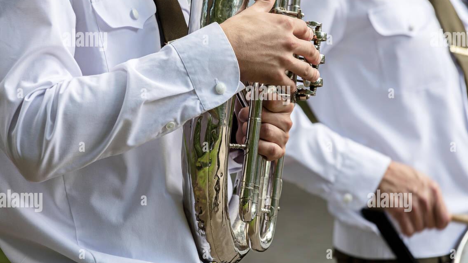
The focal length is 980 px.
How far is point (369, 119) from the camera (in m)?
2.488
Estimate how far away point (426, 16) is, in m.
2.524
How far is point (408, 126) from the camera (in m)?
2.471
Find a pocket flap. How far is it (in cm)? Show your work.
Location: (125, 6)
Endpoints: (93, 8), (154, 4)
Apparent span = sqrt((154 - 93)^2 + (8 - 4)^2) = 61 px
True span: about 11.0 cm
Depth = focal length * true span / apparent span = 980 * 11.0 / 61 = 176.7 cm
